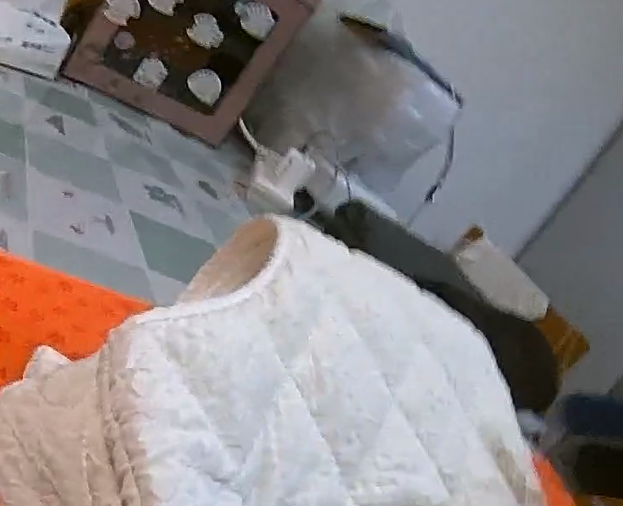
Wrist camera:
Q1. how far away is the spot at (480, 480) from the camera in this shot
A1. 22.1 centimetres.

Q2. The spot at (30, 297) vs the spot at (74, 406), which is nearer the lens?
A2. The spot at (74, 406).

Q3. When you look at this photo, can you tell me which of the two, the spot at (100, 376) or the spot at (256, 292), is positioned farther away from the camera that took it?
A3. The spot at (256, 292).

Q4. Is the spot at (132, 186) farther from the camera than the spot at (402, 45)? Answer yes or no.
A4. No.

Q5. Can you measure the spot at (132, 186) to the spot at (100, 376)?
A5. 47.9 centimetres.

